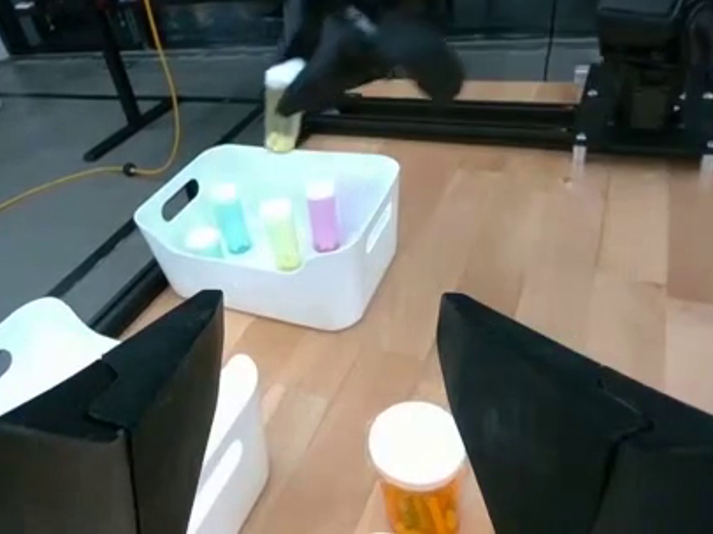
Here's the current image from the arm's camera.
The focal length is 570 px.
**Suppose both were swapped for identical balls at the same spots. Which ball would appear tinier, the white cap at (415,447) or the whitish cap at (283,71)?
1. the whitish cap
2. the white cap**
1.

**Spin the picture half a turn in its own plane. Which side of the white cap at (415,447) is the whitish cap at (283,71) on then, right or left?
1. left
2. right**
2.

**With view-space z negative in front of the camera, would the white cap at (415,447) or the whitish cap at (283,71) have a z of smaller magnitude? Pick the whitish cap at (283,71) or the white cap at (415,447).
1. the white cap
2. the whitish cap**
1.

